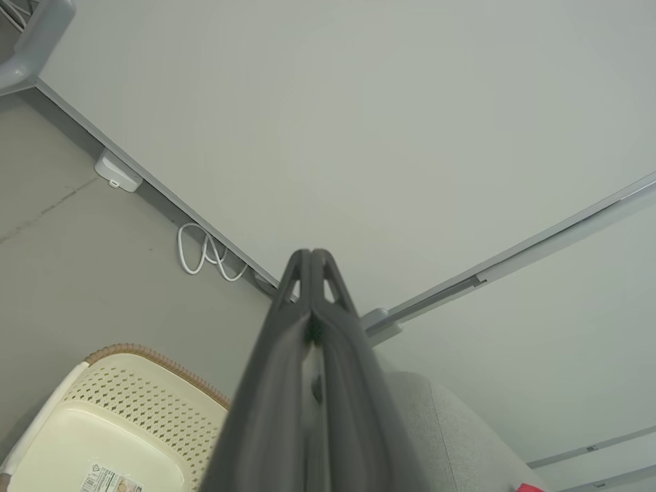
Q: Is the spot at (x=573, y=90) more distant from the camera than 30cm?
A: Yes.
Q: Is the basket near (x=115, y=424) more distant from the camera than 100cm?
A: No.
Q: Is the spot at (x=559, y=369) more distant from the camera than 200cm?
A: No.
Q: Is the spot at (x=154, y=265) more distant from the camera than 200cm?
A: No.
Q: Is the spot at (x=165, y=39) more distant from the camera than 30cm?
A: Yes.
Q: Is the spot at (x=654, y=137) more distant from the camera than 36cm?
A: Yes.
